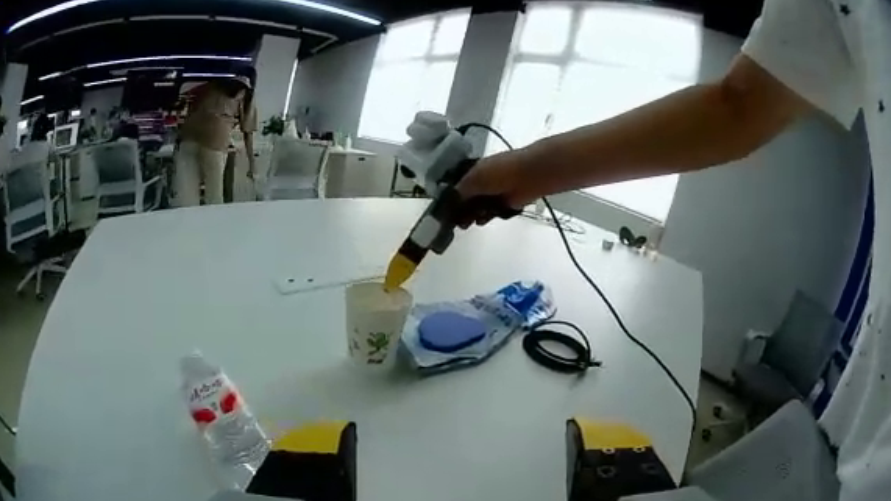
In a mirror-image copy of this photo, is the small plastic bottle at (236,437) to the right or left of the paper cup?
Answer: Right
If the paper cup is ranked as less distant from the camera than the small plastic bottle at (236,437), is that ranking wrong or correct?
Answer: Wrong
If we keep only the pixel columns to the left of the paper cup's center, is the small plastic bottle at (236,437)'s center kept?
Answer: Yes
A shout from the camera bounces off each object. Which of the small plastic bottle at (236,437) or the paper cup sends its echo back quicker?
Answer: The small plastic bottle
